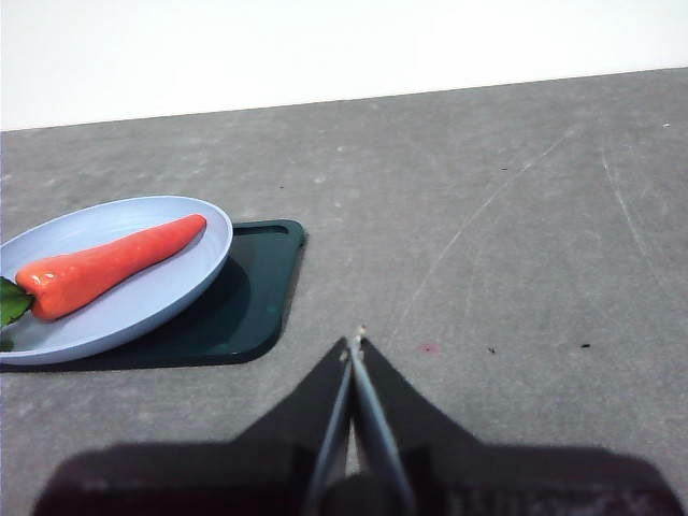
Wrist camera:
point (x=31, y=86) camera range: 29 inches
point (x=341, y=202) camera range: 18 inches
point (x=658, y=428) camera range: 9 inches
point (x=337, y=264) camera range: 15 inches
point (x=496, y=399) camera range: 10 inches
